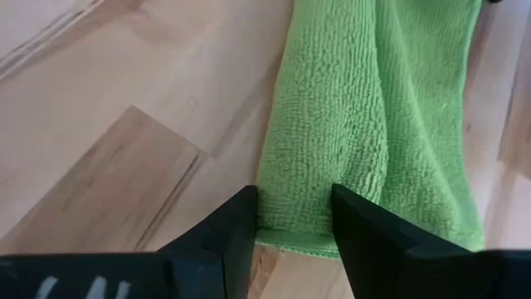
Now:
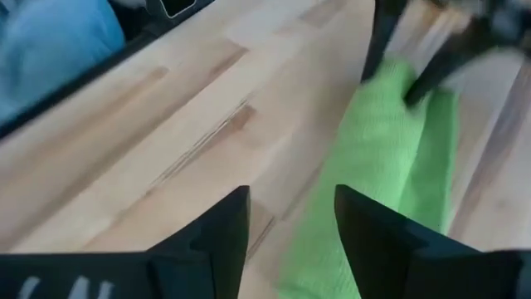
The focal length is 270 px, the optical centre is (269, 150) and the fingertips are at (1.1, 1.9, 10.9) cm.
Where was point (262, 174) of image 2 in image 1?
[174, 85]
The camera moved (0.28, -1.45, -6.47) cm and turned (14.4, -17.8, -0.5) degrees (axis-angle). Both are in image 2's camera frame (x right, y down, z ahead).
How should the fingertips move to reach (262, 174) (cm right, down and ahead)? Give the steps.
In image 1: (174, 85)
Lens distortion: small
Corrected for the turn = (174, 85) rotated by (-14.4, 17.8, 0.5) degrees = (263, 156)
Disparity in y = 156 - 174 = -18 px
Pixels from centre = 156 - 150 = 6 px
Depth = (focal length * move down - pixels from centre * move ahead) / disparity = (270 * (-1.45) - 6 * (-6.47)) / (-18) = (-391.5 - (-38.82)) / (-18) = -352.68 / (-18) = 19.6 cm
Right of the camera = (x - centre x) * depth / focal length = (262 - 269) * 19.6 / 270 = -0.5 cm
Down from the camera = (y - centre y) * depth / focal length = (174 - 150) * 19.6 / 270 = 1.7 cm
From the fingertips = (right, down, depth) - fingertips = (-0.5, 1.7, 19.6) - (1.1, 1.9, 10.9) = (-1.6, -0.2, 8.7) cm
Would closing now pinch that exact spot? no
